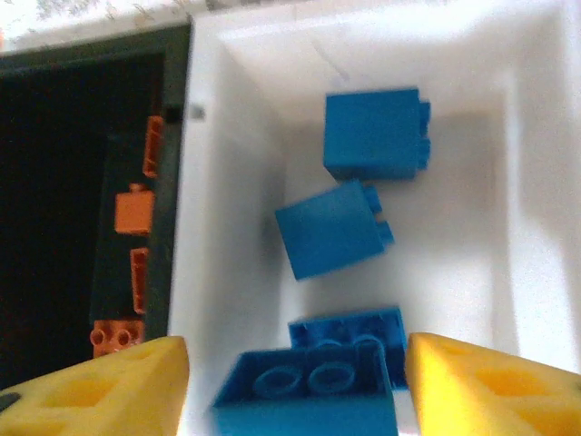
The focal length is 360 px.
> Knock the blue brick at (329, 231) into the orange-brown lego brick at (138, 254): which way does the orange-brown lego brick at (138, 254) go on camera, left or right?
left
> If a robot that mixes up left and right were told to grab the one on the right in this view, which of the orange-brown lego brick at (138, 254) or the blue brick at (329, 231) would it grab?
the orange-brown lego brick
